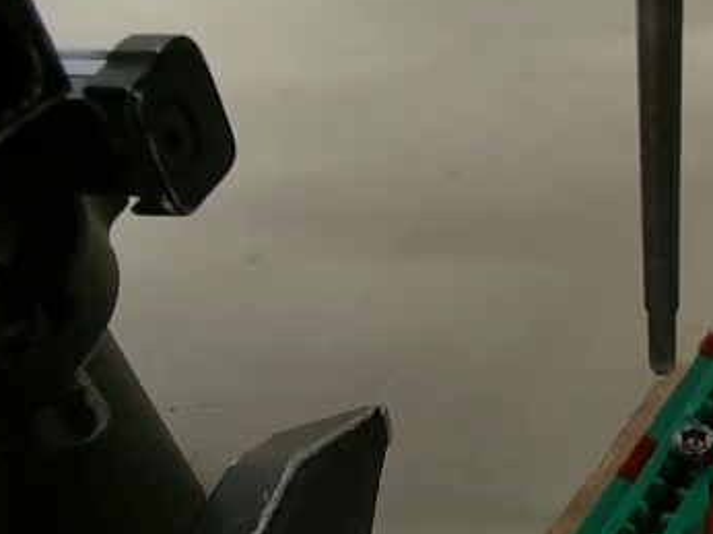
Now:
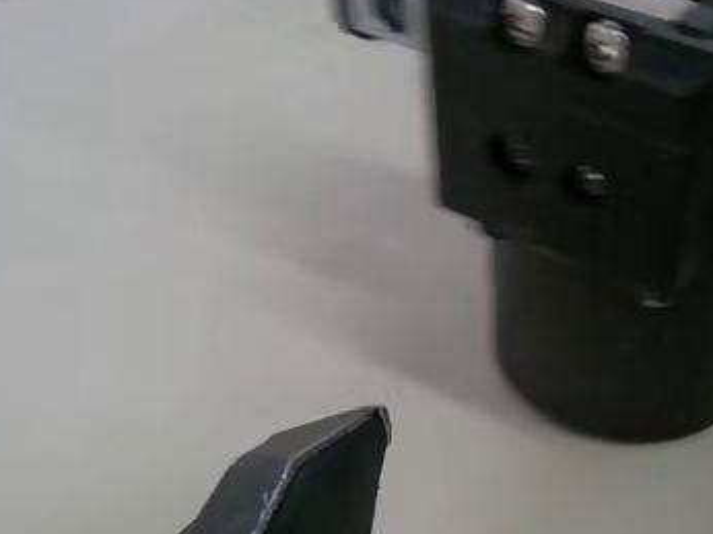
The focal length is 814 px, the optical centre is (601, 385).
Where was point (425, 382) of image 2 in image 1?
out of view
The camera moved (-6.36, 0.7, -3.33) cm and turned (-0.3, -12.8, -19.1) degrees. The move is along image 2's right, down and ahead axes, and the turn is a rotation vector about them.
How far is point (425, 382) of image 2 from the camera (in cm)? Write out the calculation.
Match in image 1: out of view, so can't triangulate
Depth ≈ 13.7 cm
